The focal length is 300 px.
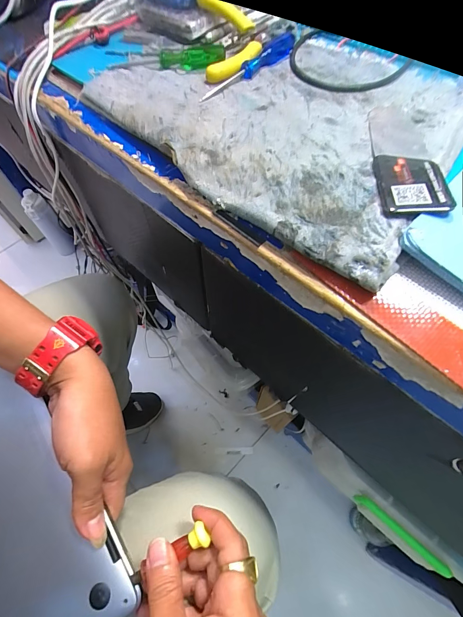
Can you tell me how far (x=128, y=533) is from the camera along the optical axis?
0.854ft

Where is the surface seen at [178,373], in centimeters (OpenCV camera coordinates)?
(-17.3, 20.7, 95.9)

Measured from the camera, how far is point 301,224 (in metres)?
0.174

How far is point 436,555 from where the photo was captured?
0.320 m

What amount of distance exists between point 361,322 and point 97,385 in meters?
0.207

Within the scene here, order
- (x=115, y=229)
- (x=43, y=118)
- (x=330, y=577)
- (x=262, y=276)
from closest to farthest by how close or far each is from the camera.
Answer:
(x=262, y=276), (x=43, y=118), (x=115, y=229), (x=330, y=577)

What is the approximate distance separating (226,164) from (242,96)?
89 millimetres

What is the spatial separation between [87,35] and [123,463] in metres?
0.424

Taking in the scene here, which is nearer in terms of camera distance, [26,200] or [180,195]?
[180,195]

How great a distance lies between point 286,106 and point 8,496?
397 mm

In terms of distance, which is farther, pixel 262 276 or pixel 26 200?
pixel 26 200

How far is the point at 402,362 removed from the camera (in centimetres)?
15.8

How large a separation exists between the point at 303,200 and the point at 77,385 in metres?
0.218

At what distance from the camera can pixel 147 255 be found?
370 millimetres

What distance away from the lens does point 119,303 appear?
0.430 meters

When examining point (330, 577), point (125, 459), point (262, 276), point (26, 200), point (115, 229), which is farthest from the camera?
point (26, 200)

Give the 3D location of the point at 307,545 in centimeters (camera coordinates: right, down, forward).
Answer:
(18.6, 58.1, 74.4)

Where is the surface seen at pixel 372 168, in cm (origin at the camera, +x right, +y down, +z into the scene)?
(9.0, -9.0, 19.8)

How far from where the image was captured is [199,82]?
10.36 inches

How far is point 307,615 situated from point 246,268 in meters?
0.897

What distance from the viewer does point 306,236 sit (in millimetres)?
168

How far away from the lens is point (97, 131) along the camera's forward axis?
245 millimetres

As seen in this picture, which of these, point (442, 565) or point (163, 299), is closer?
point (442, 565)
